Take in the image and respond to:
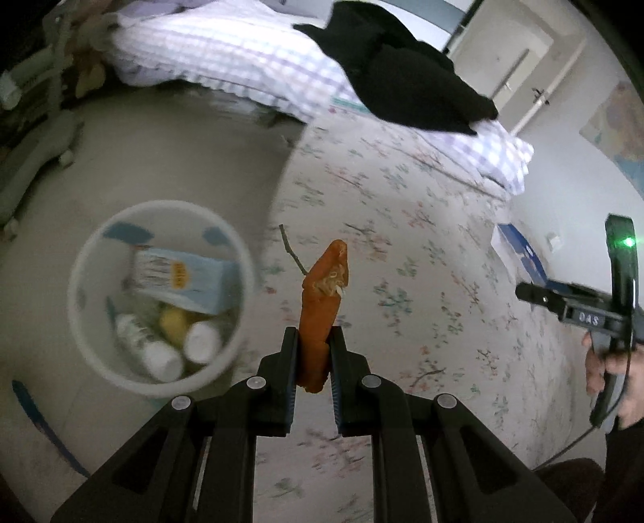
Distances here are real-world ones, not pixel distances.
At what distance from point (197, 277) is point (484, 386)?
31.9 centimetres

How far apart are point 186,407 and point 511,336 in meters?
0.384

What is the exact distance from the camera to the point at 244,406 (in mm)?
64

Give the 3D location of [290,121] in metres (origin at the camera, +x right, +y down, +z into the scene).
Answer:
(-0.098, -0.595, 0.851)

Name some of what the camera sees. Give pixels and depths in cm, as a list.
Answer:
- white trash bin (160, 297): 20.1 cm
- floral bed (401, 249): 25.7 cm
- thin twig (290, 250): 21.8 cm
- black garment (401, 75): 31.8 cm
- box (519, 249): 23.8 cm
- orange wrapper (323, 297): 10.0 cm

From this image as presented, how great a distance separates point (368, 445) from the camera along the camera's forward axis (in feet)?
0.499

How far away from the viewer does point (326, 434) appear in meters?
0.150

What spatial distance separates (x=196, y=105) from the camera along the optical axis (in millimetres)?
743

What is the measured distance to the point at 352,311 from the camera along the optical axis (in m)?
0.204

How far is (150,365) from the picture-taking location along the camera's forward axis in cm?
17.4

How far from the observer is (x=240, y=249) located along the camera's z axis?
8.43 inches

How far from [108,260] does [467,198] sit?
522mm

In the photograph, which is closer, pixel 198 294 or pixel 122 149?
pixel 198 294

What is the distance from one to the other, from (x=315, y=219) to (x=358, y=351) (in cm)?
13.1

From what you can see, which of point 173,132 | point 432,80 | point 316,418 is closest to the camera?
point 316,418

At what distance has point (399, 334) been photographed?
0.678 ft

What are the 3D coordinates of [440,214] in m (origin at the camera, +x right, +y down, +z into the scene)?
(0.182, -0.083, 0.319)

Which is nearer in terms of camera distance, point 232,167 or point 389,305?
point 389,305
